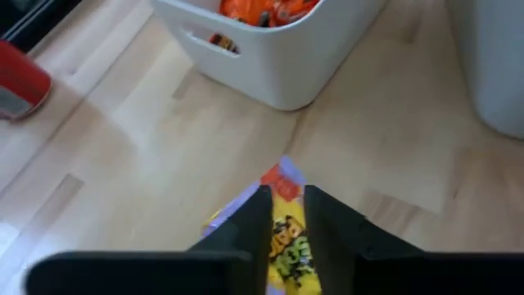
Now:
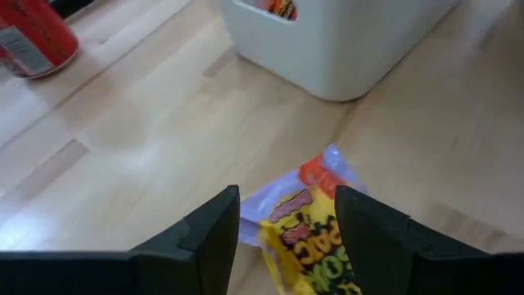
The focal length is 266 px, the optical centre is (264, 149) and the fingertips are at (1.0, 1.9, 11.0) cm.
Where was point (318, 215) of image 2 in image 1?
[278, 216]
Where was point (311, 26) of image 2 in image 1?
[255, 60]
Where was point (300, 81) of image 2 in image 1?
[257, 96]
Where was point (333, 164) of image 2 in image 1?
[287, 172]
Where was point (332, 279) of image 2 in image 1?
[292, 264]
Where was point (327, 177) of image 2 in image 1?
[283, 183]
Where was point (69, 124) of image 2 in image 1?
[63, 158]
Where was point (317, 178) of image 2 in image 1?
[275, 185]
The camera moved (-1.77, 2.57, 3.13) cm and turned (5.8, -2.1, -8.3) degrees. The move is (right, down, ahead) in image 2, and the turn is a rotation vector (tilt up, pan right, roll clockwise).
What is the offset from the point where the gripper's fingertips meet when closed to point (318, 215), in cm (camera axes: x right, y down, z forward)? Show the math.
In image 1: (278, 216)
Lens distortion: small
With the camera's turn undone = (278, 216) rotated by (-5.8, 2.1, 8.3) degrees = (276, 248)
Parallax in x = 276 - 318 = -42 px
Pixels from centre = 276 - 264 = 12 px
Depth = (focal length · move right - pixels from centre · move ahead) / parallax = (266 · (-1.77) - 12 · 3.13) / (-42) = (-470.82 - 37.56) / (-42) = -508.38 / (-42) = 12.1 cm
Right of the camera = (x - centre x) · depth / focal length = (318 - 264) · 12.1 / 266 = 2.5 cm
Down from the camera = (y - centre y) · depth / focal length = (215 - 149) · 12.1 / 266 = 3.0 cm
From the fingertips = (right, down, depth) - fingertips = (2.5, 3.0, 12.1) - (1.0, 1.9, 11.0) = (1.5, 1.1, 1.1) cm
Between the fingers? maybe
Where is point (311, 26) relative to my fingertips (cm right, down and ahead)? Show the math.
In image 1: (255, 60)
Lens distortion: small
With the camera's turn undone = (255, 60) rotated by (-5.8, 2.1, 8.3) degrees = (276, 89)
Parallax in y = 89 - 26 = 63 px
Pixels from centre = 89 - 149 = -60 px
Depth = (focal length · move down - pixels from centre · move ahead) / parallax = (266 · 2.57 - (-60) · 3.13) / 63 = (683.62 - (-187.8)) / 63 = 871.42 / 63 = 13.8 cm
Right of the camera = (x - centre x) · depth / focal length = (311 - 264) · 13.8 / 266 = 2.4 cm
Down from the camera = (y - centre y) · depth / focal length = (26 - 149) · 13.8 / 266 = -6.4 cm
From the fingertips = (right, down, depth) - fingertips = (2.4, -6.4, 13.8) - (1.0, 1.9, 11.0) = (1.4, -8.3, 2.8) cm
Between the fingers? no
